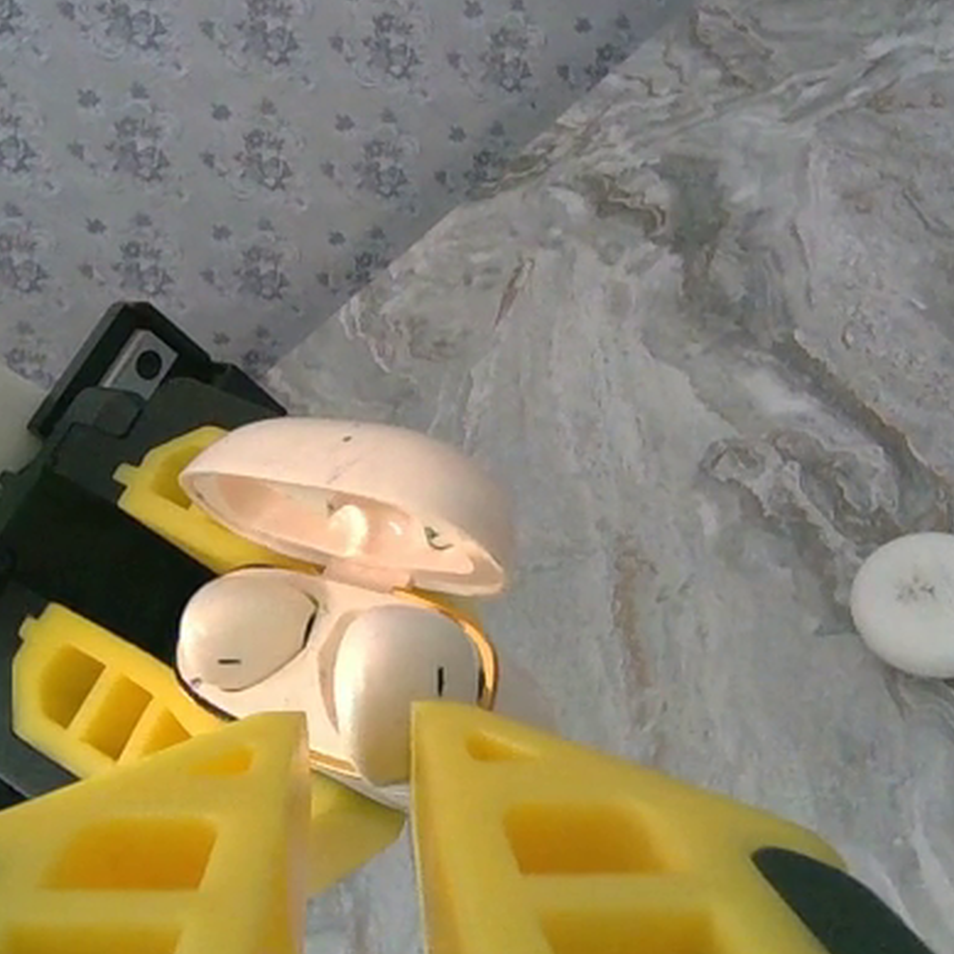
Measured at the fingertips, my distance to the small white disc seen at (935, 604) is 291 millimetres.
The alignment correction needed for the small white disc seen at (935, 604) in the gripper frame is 192 millimetres to the right and 124 millimetres down.
